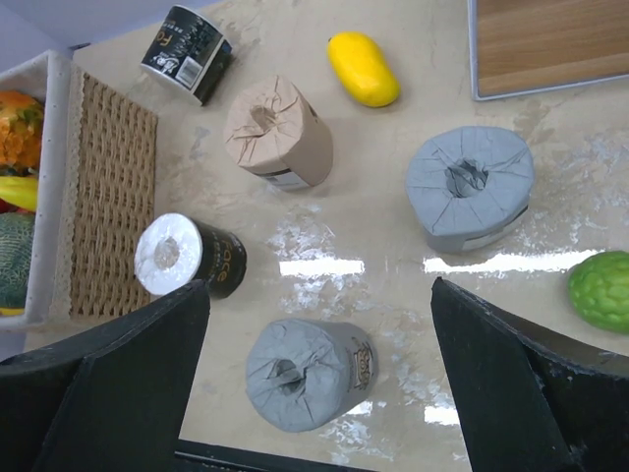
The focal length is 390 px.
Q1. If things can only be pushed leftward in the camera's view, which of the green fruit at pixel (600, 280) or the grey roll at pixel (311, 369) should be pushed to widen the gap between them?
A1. the grey roll

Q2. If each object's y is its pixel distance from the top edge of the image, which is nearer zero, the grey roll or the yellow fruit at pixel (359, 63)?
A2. the yellow fruit

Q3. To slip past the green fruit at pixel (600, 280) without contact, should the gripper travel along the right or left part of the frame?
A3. left

